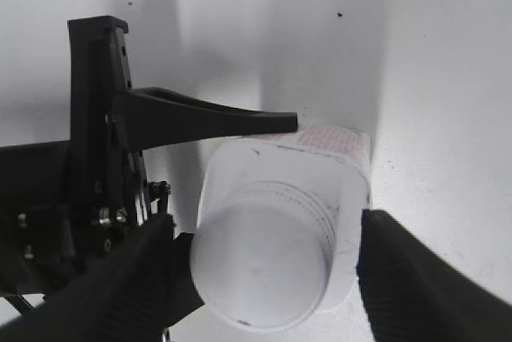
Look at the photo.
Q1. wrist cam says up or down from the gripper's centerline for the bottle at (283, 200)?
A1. up

